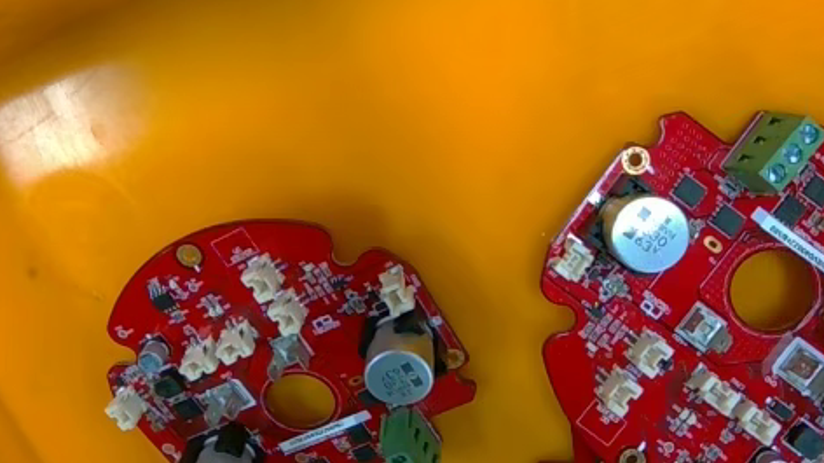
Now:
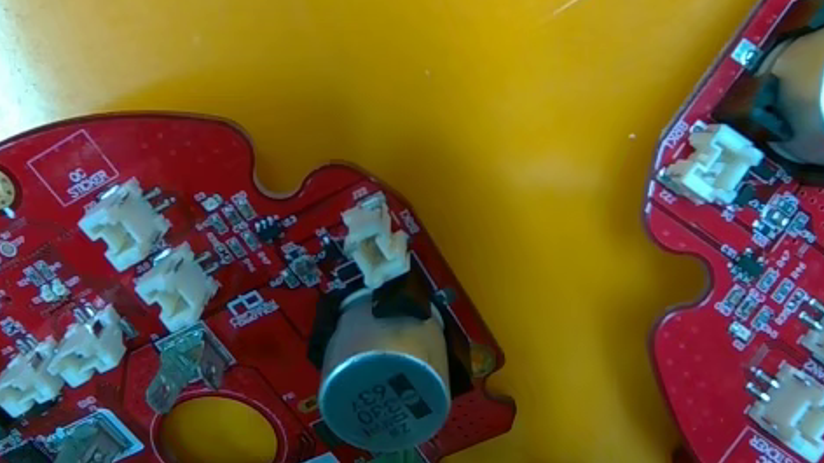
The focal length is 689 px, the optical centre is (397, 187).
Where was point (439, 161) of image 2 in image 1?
[434, 244]
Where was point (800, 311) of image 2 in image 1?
[624, 337]
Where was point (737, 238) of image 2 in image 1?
[590, 297]
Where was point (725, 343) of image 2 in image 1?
[583, 353]
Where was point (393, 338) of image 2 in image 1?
[404, 344]
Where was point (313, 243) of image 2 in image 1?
[362, 290]
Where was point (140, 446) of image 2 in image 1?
[254, 402]
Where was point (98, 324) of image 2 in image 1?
[241, 330]
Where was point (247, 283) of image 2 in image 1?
[324, 310]
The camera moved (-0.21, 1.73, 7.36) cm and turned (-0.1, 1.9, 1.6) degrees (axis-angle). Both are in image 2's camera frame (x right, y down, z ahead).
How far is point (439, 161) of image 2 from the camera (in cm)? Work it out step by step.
Match in image 1: (434, 244)
Lens distortion: small
Without the rotation = (434, 244) rotated by (0.1, -1.9, -1.6) degrees = (413, 242)
Disparity in y = 242 − 161 = 81 px
Pixels from centre = 242 − 187 = 55 px
Depth = (focal length × move down − pixels from centre × move ahead) / disparity = (689 × 1.73 − 55 × 7.36) / 81 = (1191.97 − 404.8) / 81 = 787.17 / 81 = 9.7 cm
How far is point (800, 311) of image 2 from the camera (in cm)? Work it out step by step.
Match in image 1: (624, 337)
Lens distortion: small
Without the rotation = (624, 337) rotated by (0.1, -1.9, -1.6) degrees = (603, 328)
Disparity in x = 603 − 800 = -197 px
Pixels from centre = 603 − 397 = 206 px
Depth = (focal length × move right − pixels from centre × move ahead) / disparity = (689 × (-0.21) − 206 × 7.36) / (-197) = (-144.69 − 1516.16) / (-197) = -1660.85 / (-197) = 8.4 cm
